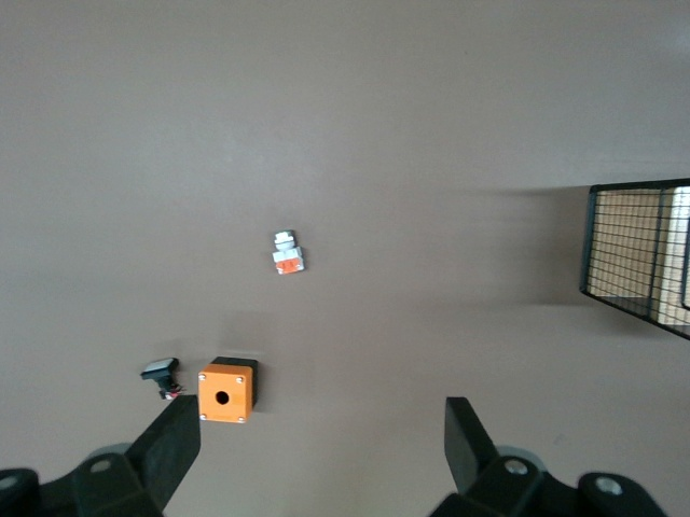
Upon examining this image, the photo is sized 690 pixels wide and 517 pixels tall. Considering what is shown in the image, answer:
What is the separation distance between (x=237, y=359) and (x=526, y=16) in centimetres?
66.0

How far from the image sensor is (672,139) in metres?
0.576

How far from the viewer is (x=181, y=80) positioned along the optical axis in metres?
0.616

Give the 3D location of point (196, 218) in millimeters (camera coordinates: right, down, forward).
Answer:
(-235, -70, 647)

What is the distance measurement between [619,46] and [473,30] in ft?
0.647

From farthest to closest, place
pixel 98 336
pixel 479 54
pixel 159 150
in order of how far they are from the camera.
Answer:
pixel 98 336, pixel 159 150, pixel 479 54

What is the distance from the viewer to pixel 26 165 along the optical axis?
0.655m

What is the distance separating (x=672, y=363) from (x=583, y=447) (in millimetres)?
184

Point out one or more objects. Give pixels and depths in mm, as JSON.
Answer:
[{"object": "block", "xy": [288, 254], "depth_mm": 615}, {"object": "orange box", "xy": [225, 393], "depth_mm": 631}]

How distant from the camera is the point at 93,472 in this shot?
0.102 meters

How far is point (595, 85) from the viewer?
0.573 m

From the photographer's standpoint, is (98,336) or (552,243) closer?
(552,243)

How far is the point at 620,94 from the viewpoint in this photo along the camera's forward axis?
0.572 m

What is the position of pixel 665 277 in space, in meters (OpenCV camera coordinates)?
(0.341, 0.015, 0.445)

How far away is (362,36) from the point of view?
587mm

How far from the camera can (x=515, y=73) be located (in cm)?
57.9

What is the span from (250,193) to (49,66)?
1.184ft

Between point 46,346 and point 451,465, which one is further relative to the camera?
point 46,346
